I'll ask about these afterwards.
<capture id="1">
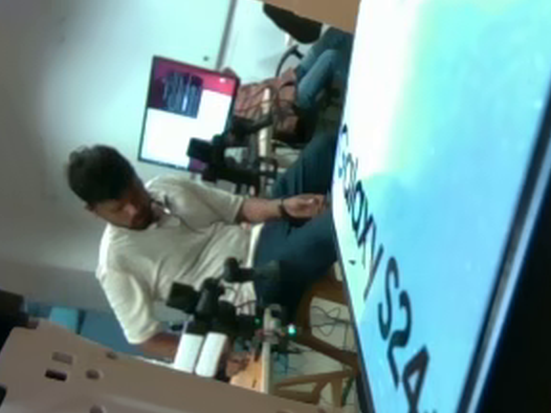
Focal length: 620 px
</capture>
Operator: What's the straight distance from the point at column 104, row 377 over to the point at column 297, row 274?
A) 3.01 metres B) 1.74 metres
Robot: B) 1.74 metres
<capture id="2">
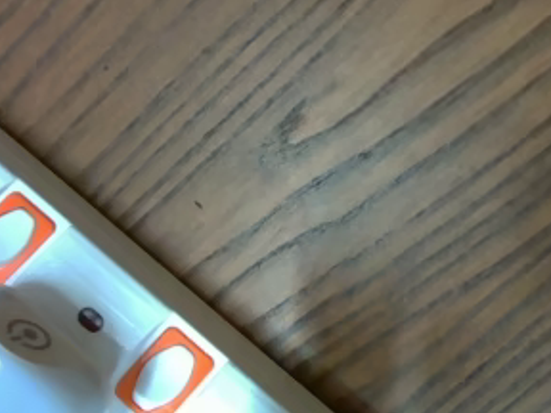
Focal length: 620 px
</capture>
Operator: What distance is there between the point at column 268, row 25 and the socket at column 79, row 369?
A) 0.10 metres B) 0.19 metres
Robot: A) 0.10 metres
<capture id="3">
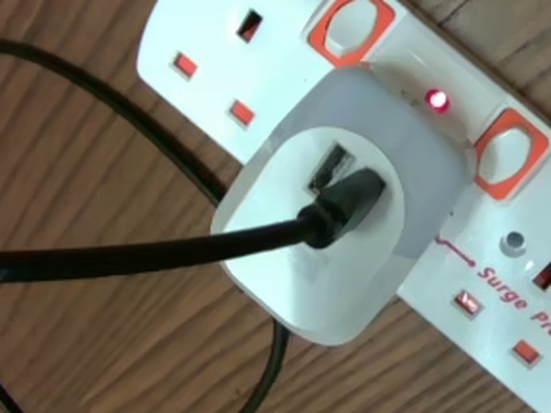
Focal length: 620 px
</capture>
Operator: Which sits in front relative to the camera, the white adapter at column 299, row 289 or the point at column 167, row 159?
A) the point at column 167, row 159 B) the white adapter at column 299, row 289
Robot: B) the white adapter at column 299, row 289
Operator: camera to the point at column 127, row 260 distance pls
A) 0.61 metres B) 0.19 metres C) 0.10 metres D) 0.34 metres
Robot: C) 0.10 metres
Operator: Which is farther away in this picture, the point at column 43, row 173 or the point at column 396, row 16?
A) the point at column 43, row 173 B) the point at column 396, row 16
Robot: A) the point at column 43, row 173
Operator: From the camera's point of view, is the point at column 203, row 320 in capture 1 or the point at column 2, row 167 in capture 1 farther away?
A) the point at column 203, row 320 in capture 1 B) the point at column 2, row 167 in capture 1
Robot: B) the point at column 2, row 167 in capture 1
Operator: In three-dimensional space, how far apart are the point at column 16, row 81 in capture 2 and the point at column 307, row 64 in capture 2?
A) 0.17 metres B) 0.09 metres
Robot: B) 0.09 metres
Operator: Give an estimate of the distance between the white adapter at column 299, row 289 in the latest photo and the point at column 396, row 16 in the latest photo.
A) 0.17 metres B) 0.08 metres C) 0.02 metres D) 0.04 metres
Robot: B) 0.08 metres
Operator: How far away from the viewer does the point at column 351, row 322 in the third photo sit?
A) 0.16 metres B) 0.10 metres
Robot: A) 0.16 metres
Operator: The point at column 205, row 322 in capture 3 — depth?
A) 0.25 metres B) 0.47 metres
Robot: A) 0.25 metres
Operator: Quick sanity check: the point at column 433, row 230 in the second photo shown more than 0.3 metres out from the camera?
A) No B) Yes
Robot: A) No
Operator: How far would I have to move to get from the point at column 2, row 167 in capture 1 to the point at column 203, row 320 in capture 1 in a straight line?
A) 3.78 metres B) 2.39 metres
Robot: B) 2.39 metres
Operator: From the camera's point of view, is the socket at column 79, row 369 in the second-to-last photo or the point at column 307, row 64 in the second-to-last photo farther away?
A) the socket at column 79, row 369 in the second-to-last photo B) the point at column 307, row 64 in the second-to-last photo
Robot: B) the point at column 307, row 64 in the second-to-last photo
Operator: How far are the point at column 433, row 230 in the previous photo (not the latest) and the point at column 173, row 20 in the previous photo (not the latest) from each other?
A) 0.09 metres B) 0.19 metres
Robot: A) 0.09 metres
